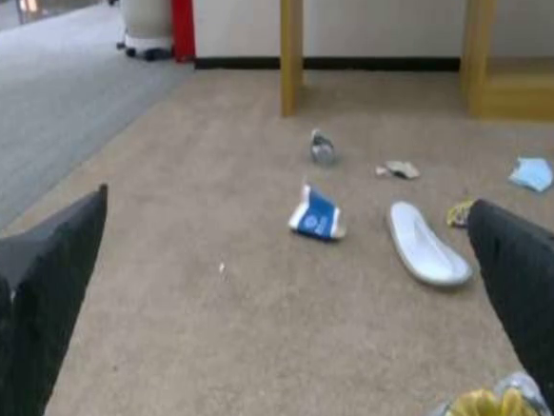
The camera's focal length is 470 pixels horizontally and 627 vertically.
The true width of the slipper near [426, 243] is 9.2 cm.
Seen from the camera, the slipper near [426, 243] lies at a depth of 92.1 cm.
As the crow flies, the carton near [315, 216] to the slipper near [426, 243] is 23.4 cm.
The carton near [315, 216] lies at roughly 102.2 cm from the camera.
